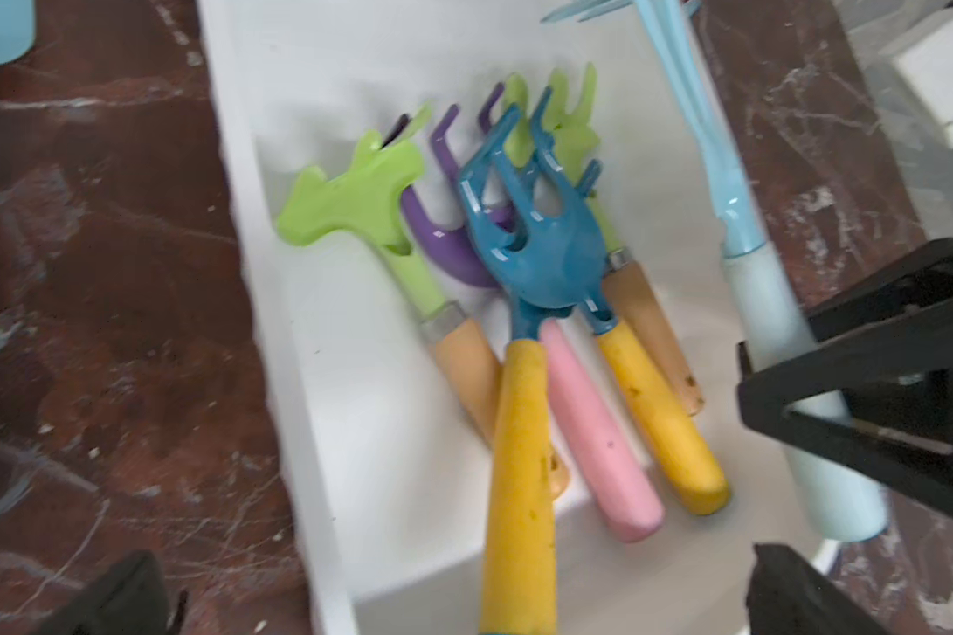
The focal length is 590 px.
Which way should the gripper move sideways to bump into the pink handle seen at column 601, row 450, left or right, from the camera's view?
right
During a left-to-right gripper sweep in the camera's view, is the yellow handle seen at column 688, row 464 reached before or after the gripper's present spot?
after
